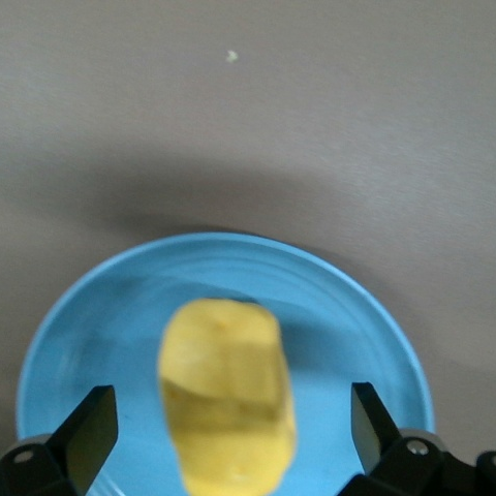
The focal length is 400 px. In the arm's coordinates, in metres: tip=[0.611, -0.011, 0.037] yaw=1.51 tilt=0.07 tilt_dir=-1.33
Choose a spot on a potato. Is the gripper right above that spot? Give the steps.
Potato: at (228, 397)
Spot straight below the gripper: (234, 395)
Error right in the image ~ -0.002 m
Error up in the image ~ 0.003 m
Image right, in the arm's axes = (cos(yaw), sin(yaw)) = (cos(1.51), sin(1.51)) = (0.061, 0.998)
Image up, in the arm's axes = (-sin(yaw), cos(yaw)) = (-0.998, 0.061)
Move = error right * image right + error up * image up = -0.002 * (0.061, 0.998) + 0.003 * (-0.998, 0.061) = (-0.003, -0.002) m
New position = tip + move = (0.611, -0.011) + (-0.003, -0.002) = (0.608, -0.013) m
Distance to move = sqrt((-0.003)**2 + (-0.002)**2) = 0.004 m
Lined up (within 0.02 m)? 0.004 < 0.02, so yes
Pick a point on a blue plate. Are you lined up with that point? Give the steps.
Blue plate: at (341, 311)
Spot straight below the gripper: (234, 395)
Error right in the image ~ 0.046 m
Error up in the image ~ 0.027 m
Image right, in the arm's axes = (cos(yaw), sin(yaw)) = (cos(1.51), sin(1.51)) = (0.061, 0.998)
Image up, in the arm's axes = (-sin(yaw), cos(yaw)) = (-0.998, 0.061)
Move = error right * image right + error up * image up = 0.046 * (0.061, 0.998) + 0.027 * (-0.998, 0.061) = (-0.024, 0.048) m
New position = tip + move = (0.611, -0.011) + (-0.024, 0.048) = (0.587, 0.037) m
Distance to move = sqrt((-0.024)**2 + 0.048**2) = 0.054 m
Lined up (within 0.02 m)? 0.054 >= 0.02, so no
